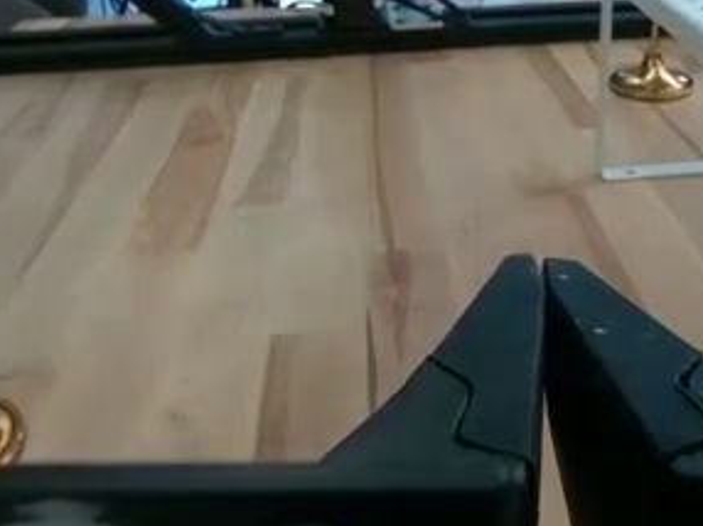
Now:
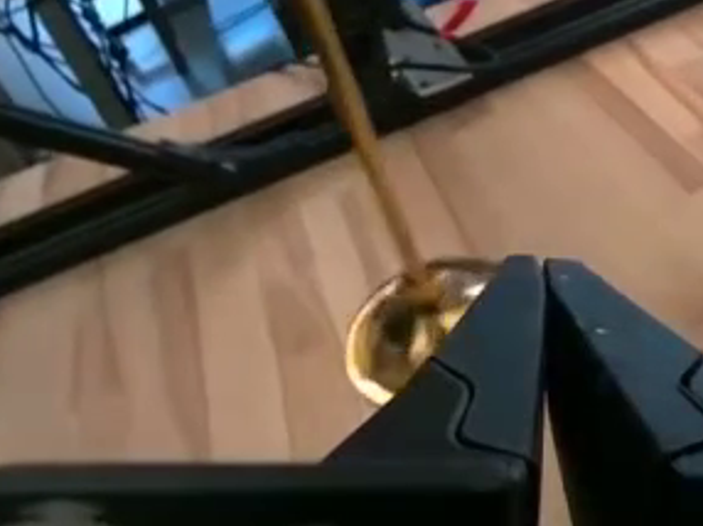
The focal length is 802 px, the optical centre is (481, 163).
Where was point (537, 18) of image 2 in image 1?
[518, 10]
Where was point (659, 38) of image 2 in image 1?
[617, 47]
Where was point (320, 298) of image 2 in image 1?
[234, 124]
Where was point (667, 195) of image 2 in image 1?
[558, 126]
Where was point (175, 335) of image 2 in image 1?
[104, 120]
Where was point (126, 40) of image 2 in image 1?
hidden
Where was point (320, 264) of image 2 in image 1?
[248, 107]
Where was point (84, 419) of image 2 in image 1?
out of view
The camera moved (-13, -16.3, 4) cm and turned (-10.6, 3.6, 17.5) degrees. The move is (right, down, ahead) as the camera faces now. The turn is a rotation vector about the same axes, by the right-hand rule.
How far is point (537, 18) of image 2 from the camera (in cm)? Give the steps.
In image 1: (518, 10)
Lens distortion: small
Corrected for the turn = (518, 10) rotated by (10.6, -3.6, -17.5) degrees = (395, -146)
Disparity in y = -146 − 18 = -164 px
Pixels from centre = -146 − 163 = -309 px
Depth = (focal length × move down − pixels from centre × move ahead) ÷ disparity = (802 × (-16.3) − (-309) × 4) ÷ (-164) = (-13072.6 − (-1236)) ÷ (-164) = -11836.6 ÷ (-164) = 72.2 cm
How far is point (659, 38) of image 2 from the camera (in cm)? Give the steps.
In image 1: (617, 47)
Lens distortion: small
Corrected for the turn = (617, 47) rotated by (10.6, -3.6, -17.5) degrees = (506, -137)
Disparity in y = -137 − 38 = -175 px
Pixels from centre = -137 − 163 = -300 px
Depth = (focal length × move down − pixels from centre × move ahead) ÷ disparity = (802 × (-16.3) − (-300) × 4) ÷ (-175) = (-13072.6 − (-1200)) ÷ (-175) = -11872.6 ÷ (-175) = 67.8 cm
